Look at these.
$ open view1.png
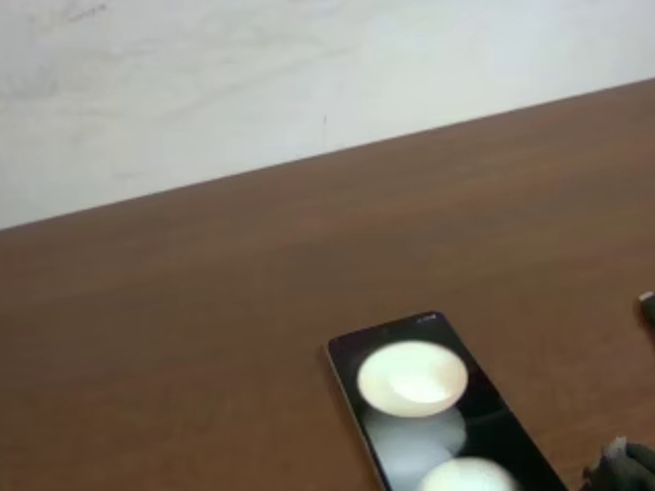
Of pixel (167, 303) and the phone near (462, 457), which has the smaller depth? The phone near (462, 457)
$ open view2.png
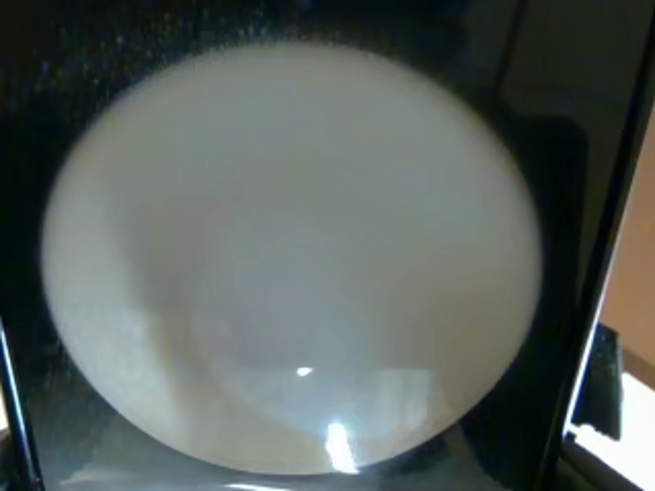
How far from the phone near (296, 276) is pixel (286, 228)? About 0.6 cm
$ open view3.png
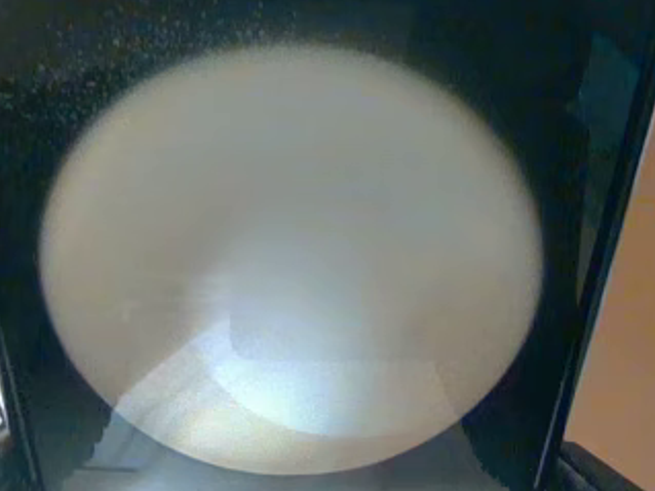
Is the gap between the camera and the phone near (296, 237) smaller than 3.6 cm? No
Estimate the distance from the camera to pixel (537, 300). About 7.7 cm
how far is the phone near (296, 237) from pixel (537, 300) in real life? About 2.9 cm
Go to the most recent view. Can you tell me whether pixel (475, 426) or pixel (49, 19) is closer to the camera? Pixel (49, 19)
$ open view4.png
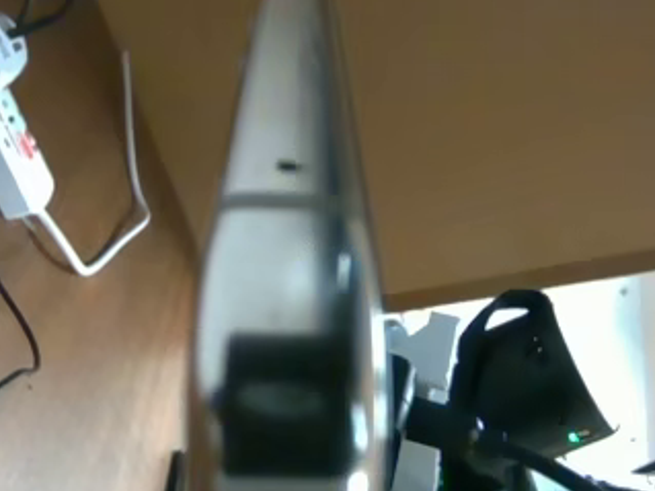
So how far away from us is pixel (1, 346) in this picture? About 46.8 cm
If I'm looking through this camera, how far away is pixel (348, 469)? About 6.0 cm
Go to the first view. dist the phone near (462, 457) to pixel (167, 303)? About 23.7 cm
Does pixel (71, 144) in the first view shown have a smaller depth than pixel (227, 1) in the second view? No
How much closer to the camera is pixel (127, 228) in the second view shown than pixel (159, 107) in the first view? 51.3 cm
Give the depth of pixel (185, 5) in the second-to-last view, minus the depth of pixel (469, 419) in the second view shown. -2.1 cm
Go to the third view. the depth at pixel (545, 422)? About 8.6 cm
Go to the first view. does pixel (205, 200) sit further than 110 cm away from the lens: No
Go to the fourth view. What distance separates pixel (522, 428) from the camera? About 27.0 cm
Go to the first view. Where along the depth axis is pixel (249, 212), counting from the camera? About 55.7 cm
